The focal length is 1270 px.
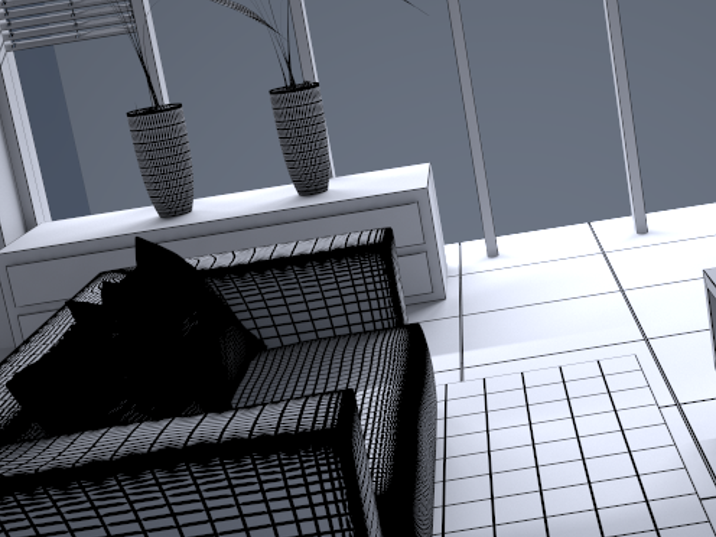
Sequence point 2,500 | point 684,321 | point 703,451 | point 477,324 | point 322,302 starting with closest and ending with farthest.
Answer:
point 2,500
point 703,451
point 322,302
point 684,321
point 477,324

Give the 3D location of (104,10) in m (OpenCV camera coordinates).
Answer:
(-1.06, -1.09, 5.49)

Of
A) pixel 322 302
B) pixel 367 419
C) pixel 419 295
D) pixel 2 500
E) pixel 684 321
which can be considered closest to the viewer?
pixel 2 500

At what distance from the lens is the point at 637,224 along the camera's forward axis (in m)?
5.42

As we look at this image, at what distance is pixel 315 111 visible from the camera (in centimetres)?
504

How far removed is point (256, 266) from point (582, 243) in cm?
221

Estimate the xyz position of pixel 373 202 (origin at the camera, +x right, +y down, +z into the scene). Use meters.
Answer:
(0.06, -0.25, 4.89)

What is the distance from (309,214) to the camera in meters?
4.92

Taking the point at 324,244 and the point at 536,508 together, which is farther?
the point at 324,244

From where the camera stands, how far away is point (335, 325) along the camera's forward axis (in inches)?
143

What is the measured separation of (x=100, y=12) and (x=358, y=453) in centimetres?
364

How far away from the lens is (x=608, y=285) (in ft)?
15.5

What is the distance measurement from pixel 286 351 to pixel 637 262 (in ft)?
6.31

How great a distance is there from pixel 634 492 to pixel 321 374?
2.83 feet

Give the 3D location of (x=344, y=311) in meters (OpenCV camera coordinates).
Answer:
(-0.03, 0.12, 3.62)

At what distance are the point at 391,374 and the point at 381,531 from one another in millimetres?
759

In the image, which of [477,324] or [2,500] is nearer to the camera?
[2,500]

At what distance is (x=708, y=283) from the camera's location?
325 centimetres

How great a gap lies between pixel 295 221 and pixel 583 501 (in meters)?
2.19

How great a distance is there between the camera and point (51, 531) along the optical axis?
2.29 m

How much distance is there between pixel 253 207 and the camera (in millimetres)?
5087

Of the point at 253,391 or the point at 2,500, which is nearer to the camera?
the point at 2,500

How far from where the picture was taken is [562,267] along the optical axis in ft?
16.8
